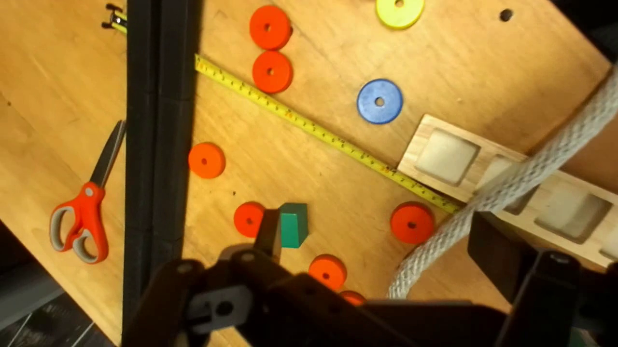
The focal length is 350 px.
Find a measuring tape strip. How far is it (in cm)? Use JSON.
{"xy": [206, 68], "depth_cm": 32.9}
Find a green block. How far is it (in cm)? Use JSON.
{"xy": [295, 224], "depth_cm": 31.6}
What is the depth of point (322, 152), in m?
0.33
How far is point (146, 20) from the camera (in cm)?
31.3
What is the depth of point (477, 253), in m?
0.15
